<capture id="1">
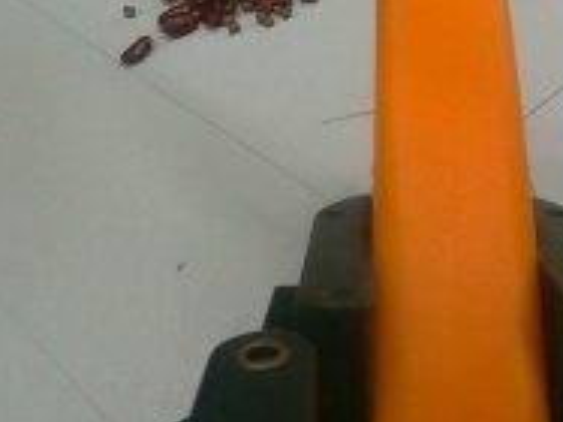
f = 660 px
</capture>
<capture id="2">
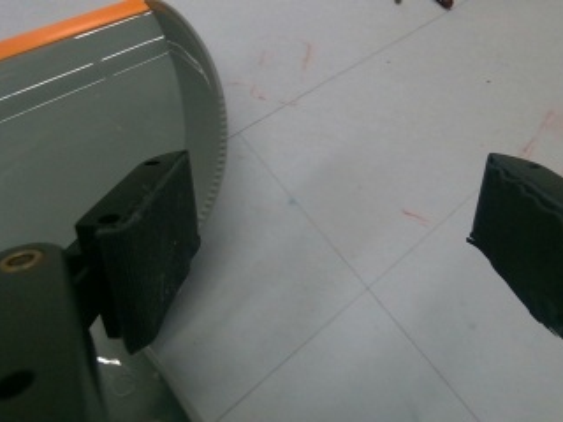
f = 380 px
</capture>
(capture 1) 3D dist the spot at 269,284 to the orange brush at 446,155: 12cm.
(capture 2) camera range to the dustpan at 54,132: 17cm.
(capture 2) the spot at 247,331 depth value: 15cm.
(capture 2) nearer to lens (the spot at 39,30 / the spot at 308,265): The spot at 308,265.
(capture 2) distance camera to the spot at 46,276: 7cm.
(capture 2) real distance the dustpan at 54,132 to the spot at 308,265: 13cm.
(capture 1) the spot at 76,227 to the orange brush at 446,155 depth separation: 14cm.
